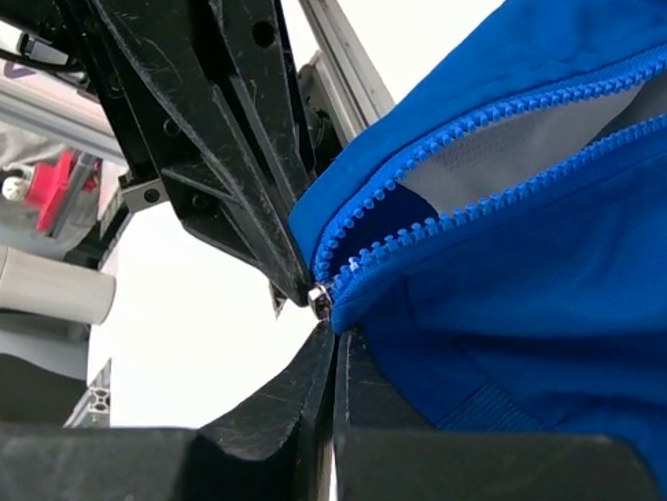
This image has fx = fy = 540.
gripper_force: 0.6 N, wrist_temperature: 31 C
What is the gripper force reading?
The gripper force reading is 0.6 N.

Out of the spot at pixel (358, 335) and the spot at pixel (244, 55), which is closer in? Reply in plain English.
That's the spot at pixel (358, 335).

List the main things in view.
Blue zippered fabric item, black grippers, white surface, metal rails

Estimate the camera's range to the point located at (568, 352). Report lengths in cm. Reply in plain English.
It's about 16.9 cm away.

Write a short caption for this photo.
Robot grippers at a bag's zipper

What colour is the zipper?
The zipper is blue.

